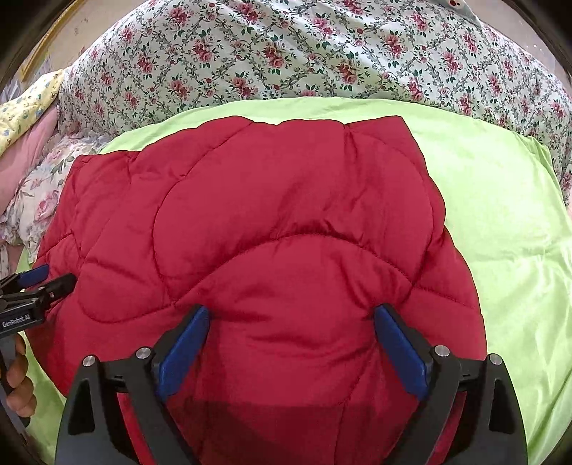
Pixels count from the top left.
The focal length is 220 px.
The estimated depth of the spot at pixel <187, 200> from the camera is 12.4cm.
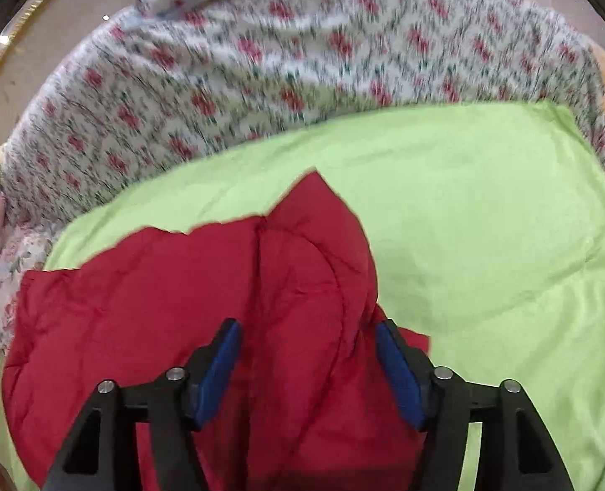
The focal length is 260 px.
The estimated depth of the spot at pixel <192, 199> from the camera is 36.5cm.
